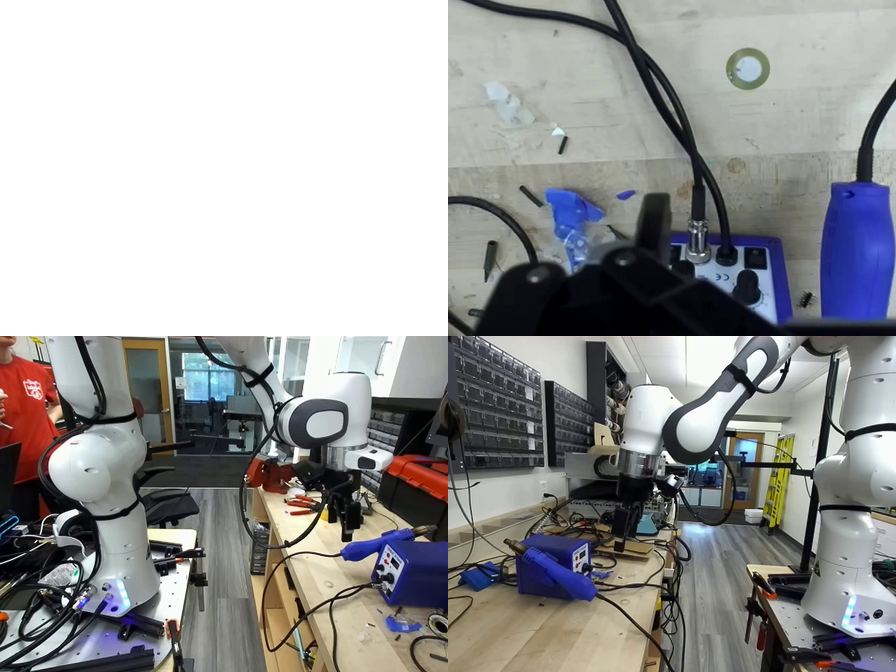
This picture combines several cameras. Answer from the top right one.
distance camera to the flat pale-centred disc near (748, 69) (centimetres) ... 30
distance camera to the surface at (869, 18) (centimetres) ... 28
distance camera to the surface at (589, 135) (centimetres) ... 34
distance camera to the surface at (591, 191) (centimetres) ... 36
distance camera to the surface at (847, 107) (centimetres) ... 31
distance camera to the surface at (524, 56) (centimetres) ... 31
